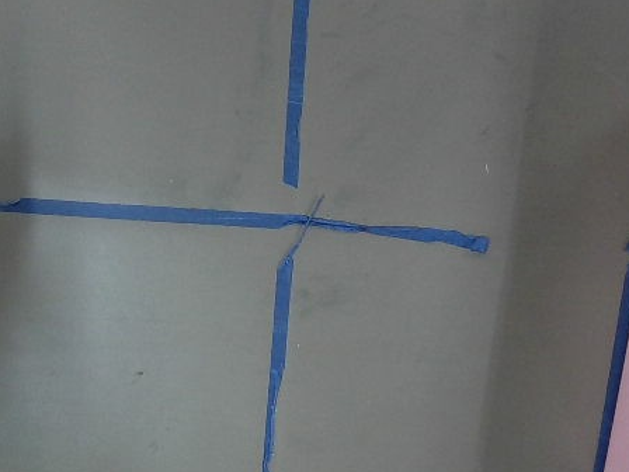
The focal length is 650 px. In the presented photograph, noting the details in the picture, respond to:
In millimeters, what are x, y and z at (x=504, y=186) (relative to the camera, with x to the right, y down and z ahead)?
(125, -32, 435)

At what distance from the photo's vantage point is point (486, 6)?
42.1 cm

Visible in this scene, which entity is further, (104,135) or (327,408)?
(327,408)

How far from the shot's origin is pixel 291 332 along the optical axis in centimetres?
43.6

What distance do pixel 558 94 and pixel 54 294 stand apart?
353 mm

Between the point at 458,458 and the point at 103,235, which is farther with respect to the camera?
the point at 458,458

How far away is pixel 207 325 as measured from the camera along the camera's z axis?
43.1 centimetres

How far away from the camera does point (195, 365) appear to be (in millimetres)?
433

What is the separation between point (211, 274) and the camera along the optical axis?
1.402 feet

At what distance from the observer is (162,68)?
41.1 centimetres

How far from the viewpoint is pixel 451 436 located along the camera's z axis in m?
0.45

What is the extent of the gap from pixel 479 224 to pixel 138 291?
0.23 m

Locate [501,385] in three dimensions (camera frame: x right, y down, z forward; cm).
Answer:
(12.9, 10.3, 45.0)

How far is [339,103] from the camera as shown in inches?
16.59

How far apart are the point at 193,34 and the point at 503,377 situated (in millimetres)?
306

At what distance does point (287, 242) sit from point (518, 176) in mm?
158

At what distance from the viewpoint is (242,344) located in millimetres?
434

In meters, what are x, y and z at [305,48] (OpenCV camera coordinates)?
(-0.006, -0.118, 0.416)

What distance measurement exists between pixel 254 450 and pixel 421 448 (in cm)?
11.6

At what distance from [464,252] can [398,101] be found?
108mm

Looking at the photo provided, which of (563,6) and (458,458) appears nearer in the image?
(563,6)
